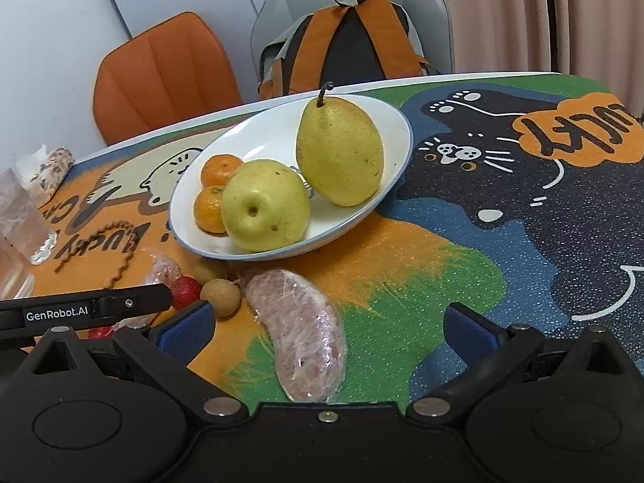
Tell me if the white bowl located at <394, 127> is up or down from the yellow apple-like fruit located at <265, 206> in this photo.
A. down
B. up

B

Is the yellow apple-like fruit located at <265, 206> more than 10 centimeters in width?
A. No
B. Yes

A

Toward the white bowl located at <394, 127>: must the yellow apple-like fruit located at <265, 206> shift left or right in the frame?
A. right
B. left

A

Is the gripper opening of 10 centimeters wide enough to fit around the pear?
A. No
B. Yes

B

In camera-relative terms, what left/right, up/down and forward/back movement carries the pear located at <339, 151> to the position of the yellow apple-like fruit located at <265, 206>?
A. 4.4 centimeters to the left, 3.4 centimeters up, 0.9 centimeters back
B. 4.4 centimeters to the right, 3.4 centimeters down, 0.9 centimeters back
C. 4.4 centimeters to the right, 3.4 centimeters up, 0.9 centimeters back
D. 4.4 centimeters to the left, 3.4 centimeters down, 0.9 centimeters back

D

